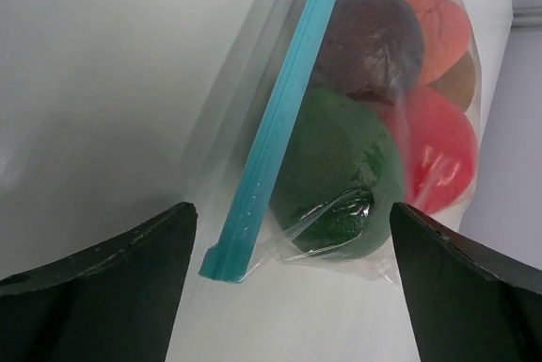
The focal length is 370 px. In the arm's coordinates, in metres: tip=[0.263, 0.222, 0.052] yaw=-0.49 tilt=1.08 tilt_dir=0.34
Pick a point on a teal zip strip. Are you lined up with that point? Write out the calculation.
Teal zip strip: at (227, 260)
Where the gripper would land if it went straight down: (286, 208)
Gap right in the picture ≈ -0.029 m
Gap up in the picture ≈ -0.013 m
Picture right, in the arm's axes = (cos(yaw), sin(yaw)) = (cos(-0.49), sin(-0.49)) = (0.882, -0.471)
Picture up, in the arm's axes = (-sin(yaw), cos(yaw)) = (0.471, 0.882)
Move = gap right * picture right + gap up * picture up = -0.029 * (0.882, -0.471) + (-0.013) * (0.471, 0.882) = (-0.032, 0.002) m
New position = tip + move = (0.263, 0.222) + (-0.032, 0.002) = (0.231, 0.224) m
Distance to move = sqrt((-0.032)^2 + 0.002^2) = 0.032 m
Lined up (within 0.02 m)? 0.032 >= 0.02, so no
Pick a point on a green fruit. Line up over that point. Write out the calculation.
Green fruit: at (342, 163)
Where the gripper would land if it went straight down: (286, 208)
Gap right in the picture ≈ 0.015 m
Gap up in the picture ≈ 0.018 m
Picture right, in the arm's axes = (cos(yaw), sin(yaw)) = (cos(-0.49), sin(-0.49)) = (0.882, -0.471)
Picture up, in the arm's axes = (-sin(yaw), cos(yaw)) = (0.471, 0.882)
Move = gap right * picture right + gap up * picture up = 0.015 * (0.882, -0.471) + 0.018 * (0.471, 0.882) = (0.022, 0.009) m
New position = tip + move = (0.263, 0.222) + (0.022, 0.009) = (0.285, 0.231) m
Distance to move = sqrt(0.022^2 + 0.009^2) = 0.024 m
Lined up before the move (within 0.02 m)? 0.024 >= 0.02, so no
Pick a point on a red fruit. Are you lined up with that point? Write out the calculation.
Red fruit: at (434, 135)
Where the gripper would land if it went straight down: (286, 208)
Gap right in the picture ≈ 0.087 m
Gap up in the picture ≈ 0.026 m
Picture right, in the arm's axes = (cos(yaw), sin(yaw)) = (cos(-0.49), sin(-0.49)) = (0.882, -0.471)
Picture up, in the arm's axes = (-sin(yaw), cos(yaw)) = (0.471, 0.882)
Move = gap right * picture right + gap up * picture up = 0.087 * (0.882, -0.471) + 0.026 * (0.471, 0.882) = (0.089, -0.018) m
New position = tip + move = (0.263, 0.222) + (0.089, -0.018) = (0.352, 0.204) m
Distance to move = sqrt(0.089^2 + (-0.018)^2) = 0.091 m
Lined up (within 0.02 m)? 0.091 >= 0.02, so no
